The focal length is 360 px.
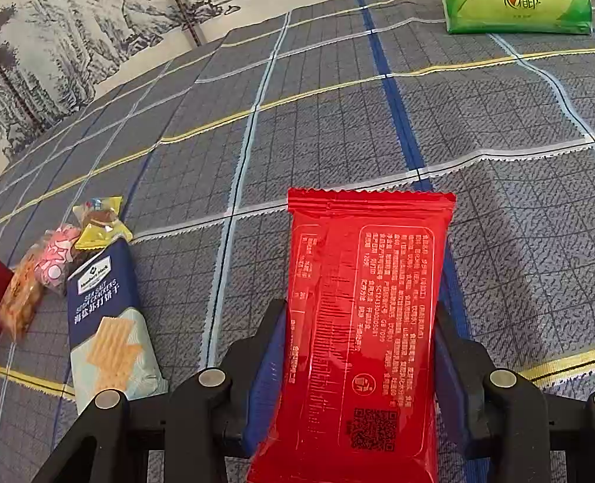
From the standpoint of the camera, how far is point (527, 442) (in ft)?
0.168

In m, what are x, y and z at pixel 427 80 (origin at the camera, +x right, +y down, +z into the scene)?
(0.088, -0.111, 0.220)

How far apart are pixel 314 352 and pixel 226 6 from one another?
664 millimetres

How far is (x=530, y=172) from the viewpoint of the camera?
0.473 ft

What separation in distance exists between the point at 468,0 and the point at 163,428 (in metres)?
0.325

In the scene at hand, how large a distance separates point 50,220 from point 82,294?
0.626ft

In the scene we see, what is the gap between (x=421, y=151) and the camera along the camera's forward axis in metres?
0.180

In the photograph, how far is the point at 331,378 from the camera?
102 mm

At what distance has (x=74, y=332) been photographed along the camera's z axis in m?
0.173

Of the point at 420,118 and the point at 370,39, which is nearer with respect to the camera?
the point at 420,118

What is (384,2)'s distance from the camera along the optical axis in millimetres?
363

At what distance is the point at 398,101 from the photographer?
0.216 metres

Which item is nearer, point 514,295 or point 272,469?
point 272,469

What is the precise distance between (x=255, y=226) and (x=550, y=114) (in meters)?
0.180

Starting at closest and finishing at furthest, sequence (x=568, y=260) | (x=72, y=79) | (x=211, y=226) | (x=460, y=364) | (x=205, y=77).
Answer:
(x=460, y=364) < (x=568, y=260) < (x=211, y=226) < (x=205, y=77) < (x=72, y=79)

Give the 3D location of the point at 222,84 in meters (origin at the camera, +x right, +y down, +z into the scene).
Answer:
(-0.081, -0.157, 0.341)

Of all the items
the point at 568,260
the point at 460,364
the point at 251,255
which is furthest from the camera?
the point at 251,255

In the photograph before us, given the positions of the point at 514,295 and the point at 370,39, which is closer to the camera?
the point at 514,295

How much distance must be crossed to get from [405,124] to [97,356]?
0.213m

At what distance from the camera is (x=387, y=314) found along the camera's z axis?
0.345ft

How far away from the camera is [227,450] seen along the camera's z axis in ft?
0.227

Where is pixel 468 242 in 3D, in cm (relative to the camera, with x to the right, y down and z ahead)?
(7.0, 0.1, 13.8)

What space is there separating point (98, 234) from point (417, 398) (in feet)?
0.705
